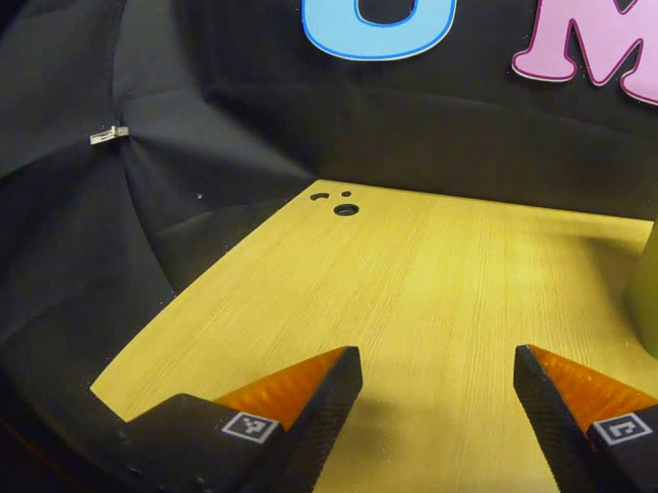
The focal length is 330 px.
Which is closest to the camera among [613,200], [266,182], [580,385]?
[580,385]

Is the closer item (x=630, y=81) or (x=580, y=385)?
(x=580, y=385)

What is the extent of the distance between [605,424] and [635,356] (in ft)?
1.25

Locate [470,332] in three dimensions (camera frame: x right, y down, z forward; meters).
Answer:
(0.175, 0.132, 0.380)

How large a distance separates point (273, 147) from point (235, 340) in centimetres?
53.1

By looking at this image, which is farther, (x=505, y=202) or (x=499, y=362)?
(x=505, y=202)

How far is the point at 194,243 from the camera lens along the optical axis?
0.85 metres

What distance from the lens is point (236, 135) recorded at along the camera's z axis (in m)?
0.76

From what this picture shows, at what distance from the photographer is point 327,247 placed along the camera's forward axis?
0.59 m

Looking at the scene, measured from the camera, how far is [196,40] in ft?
1.95

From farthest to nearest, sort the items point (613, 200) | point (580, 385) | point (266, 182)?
1. point (266, 182)
2. point (613, 200)
3. point (580, 385)

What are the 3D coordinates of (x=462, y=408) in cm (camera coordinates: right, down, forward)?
(12.3, 20.2, 28.8)

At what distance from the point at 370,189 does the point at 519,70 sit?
47.7cm

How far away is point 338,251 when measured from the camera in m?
0.58

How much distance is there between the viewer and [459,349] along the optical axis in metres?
0.36

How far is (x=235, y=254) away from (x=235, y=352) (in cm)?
24.6

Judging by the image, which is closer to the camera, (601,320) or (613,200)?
(601,320)

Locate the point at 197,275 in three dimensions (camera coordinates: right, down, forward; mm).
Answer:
(-384, 100, 882)

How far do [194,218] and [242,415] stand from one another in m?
0.82

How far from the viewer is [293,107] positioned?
65.1 centimetres

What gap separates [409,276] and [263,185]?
0.50 metres

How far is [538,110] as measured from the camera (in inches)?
17.52

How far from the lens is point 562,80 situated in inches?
14.96
